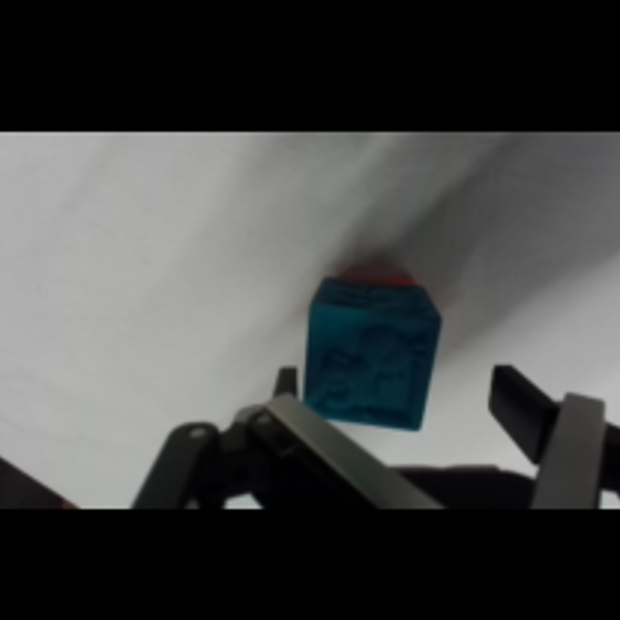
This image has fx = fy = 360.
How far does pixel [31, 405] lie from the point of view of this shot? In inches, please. about 12.0 in
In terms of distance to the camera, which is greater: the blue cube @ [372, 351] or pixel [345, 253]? pixel [345, 253]
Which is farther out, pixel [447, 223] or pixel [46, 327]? pixel [46, 327]
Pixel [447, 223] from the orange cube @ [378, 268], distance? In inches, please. about 2.0 in
